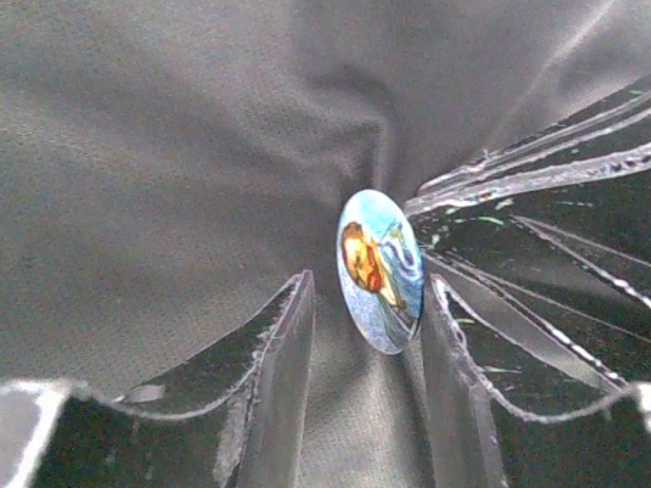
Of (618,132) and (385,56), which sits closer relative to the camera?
(618,132)

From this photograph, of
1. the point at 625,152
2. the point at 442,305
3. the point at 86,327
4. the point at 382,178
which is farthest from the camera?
the point at 382,178

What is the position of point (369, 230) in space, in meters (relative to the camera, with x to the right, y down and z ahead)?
(0.011, -0.004, 0.145)

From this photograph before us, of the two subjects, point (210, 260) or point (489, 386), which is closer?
point (489, 386)

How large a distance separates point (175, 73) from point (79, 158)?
0.101 ft

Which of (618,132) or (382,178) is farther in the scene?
(382,178)

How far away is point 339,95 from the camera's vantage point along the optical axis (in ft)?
0.524

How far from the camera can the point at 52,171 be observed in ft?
0.442

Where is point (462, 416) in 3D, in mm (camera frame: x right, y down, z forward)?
(21, 26, 83)

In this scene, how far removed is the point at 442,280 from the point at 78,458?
10.8cm

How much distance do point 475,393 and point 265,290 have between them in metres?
0.094

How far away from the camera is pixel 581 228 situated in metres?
0.113

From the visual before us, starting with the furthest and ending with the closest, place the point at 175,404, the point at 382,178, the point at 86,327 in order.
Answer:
1. the point at 382,178
2. the point at 86,327
3. the point at 175,404

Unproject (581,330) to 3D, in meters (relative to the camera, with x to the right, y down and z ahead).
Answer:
(0.060, 0.020, 0.126)

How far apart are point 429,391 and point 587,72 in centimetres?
13.6

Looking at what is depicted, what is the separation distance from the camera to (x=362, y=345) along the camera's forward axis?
0.177m

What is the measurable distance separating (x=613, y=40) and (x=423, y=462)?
16.8 centimetres

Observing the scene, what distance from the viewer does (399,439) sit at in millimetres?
188

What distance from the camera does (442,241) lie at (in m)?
0.142

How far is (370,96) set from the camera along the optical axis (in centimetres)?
16.4

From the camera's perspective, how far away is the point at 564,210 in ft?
0.371

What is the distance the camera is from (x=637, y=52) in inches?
7.96

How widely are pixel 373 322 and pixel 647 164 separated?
0.080 m
